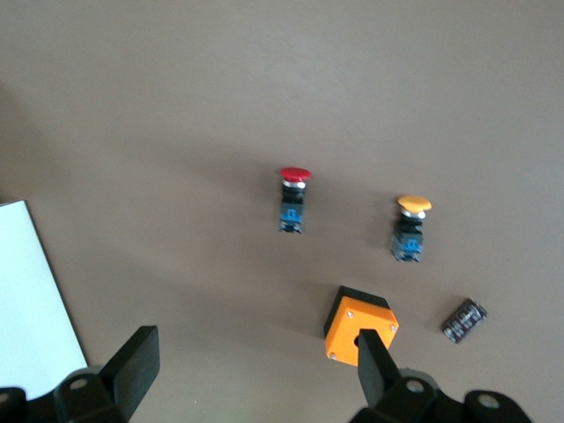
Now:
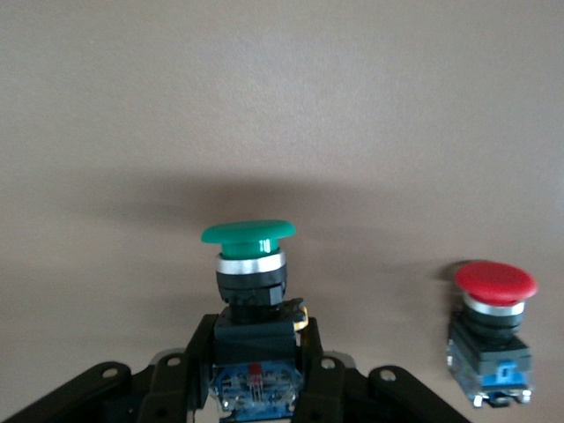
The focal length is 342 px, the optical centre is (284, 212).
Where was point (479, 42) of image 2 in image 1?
[310, 63]
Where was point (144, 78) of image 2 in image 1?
[156, 52]
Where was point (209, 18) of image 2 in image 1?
[189, 30]
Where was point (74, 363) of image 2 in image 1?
[103, 181]
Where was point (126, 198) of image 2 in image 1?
[140, 106]
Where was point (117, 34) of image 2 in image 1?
[147, 29]
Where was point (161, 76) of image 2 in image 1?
[164, 52]
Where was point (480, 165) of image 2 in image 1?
[305, 121]
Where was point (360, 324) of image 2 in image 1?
[240, 188]
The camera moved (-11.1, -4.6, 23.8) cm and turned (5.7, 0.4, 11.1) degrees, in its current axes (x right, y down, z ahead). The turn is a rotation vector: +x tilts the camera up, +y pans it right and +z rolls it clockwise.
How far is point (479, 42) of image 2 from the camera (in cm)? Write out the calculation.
In image 1: (310, 63)
Lens distortion: small
Without the rotation = (310, 63) rotated by (-5.7, -0.4, -11.1) degrees = (282, 100)
Disparity in x = 282 - 479 = -197 px
Pixels from centre = 282 - 284 = -2 px
Depth = (focal length * move right - pixels from centre * move ahead) / disparity = (342 * (-11.1) - (-2) * 23.8) / (-197) = (-3796.2 - (-47.6)) / (-197) = -3748.6 / (-197) = 19.0 cm
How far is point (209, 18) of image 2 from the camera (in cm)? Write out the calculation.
In image 1: (189, 30)
Lens distortion: small
Without the rotation = (189, 30) rotated by (-5.7, -0.4, -11.1) degrees = (162, 92)
Disparity in y = 92 - 18 = 74 px
Pixels from centre = 92 - 212 = -120 px
Depth = (focal length * move down - pixels from centre * move ahead) / disparity = (342 * (-4.6) - (-120) * 23.8) / 74 = (-1573.2 - (-2856)) / 74 = 1282.8 / 74 = 17.3 cm
